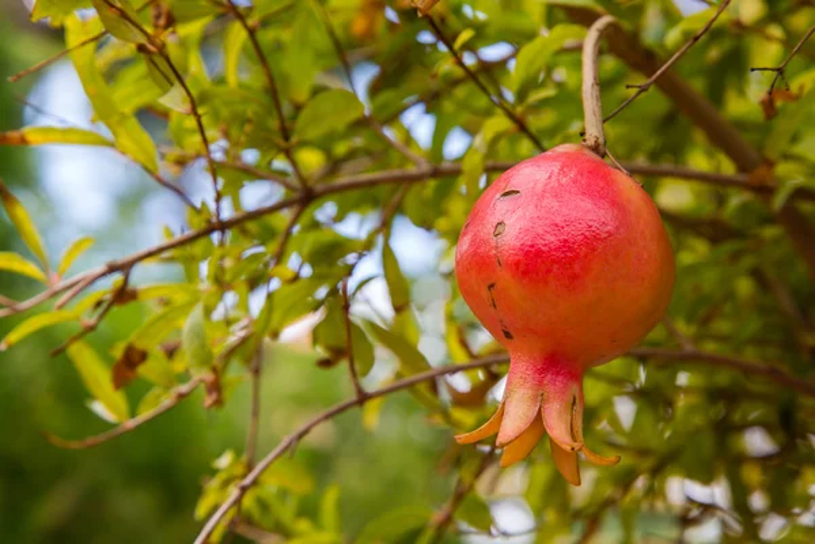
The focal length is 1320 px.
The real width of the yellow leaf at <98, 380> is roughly 0.5 in.
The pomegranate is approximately 2.6 in in width.
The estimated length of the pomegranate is 3.8 in.
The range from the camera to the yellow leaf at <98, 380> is 23.7 in.
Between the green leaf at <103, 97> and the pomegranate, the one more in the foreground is the pomegranate.
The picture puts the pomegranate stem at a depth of 17.1 in.
